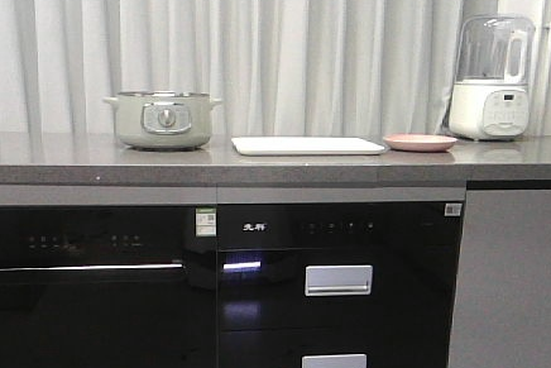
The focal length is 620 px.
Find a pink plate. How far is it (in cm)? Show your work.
Pixel: (420, 141)
Edges: (387, 142), (453, 142)
Size in the image = 453 - 387 = 66 px
Physical size ≈ 16.9 cm
Distance from the camera = focal length · physical size / size in the image = 620 · 16.9 / 66 = 158.8 cm
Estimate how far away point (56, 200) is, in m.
1.36
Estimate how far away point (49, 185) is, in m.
1.35
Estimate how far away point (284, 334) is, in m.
1.53
